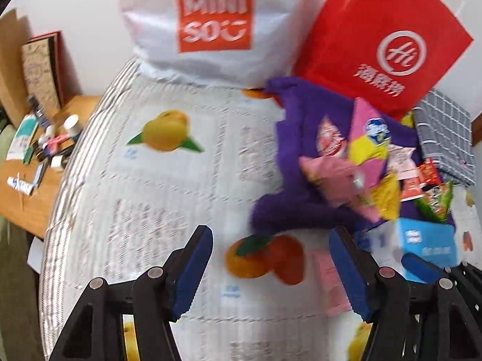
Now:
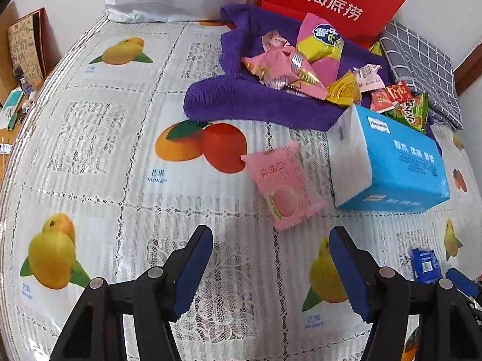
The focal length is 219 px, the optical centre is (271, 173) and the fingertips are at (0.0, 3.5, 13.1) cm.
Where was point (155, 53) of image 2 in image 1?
[202, 136]
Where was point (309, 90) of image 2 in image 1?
[360, 209]
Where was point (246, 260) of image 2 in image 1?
[305, 348]
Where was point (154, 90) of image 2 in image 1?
[212, 194]
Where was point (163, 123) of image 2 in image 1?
[229, 237]
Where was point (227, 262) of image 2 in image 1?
[291, 353]
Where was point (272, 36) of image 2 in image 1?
[323, 125]
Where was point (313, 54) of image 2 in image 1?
[364, 158]
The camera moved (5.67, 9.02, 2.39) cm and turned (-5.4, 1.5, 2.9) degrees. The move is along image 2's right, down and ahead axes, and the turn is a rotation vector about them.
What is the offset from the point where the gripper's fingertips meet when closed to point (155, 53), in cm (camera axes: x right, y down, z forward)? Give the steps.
In image 1: (202, 136)
Lens distortion: too large to triangulate
Depth ≈ 21.2 cm
Right of the camera ≈ -14.4 cm
Down from the camera ≈ -15.0 cm
From the fingertips = (right, down, depth) − fingertips = (-14.4, -15.0, 21.2) − (0.0, 3.5, 13.1) = (-14.4, -18.5, 8.1) cm
Is that point where the fingertips would close? no
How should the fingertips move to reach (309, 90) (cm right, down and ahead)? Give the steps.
In image 1: (360, 209)
Lens distortion: too large to triangulate
Depth ≈ 18.9 cm
Right of the camera ≈ 3.5 cm
Down from the camera ≈ -7.7 cm
From the fingertips = (right, down, depth) − fingertips = (3.5, -7.7, 18.9) − (0.0, 3.5, 13.1) = (3.5, -11.2, 5.8) cm
Is that point where the fingertips would close? no
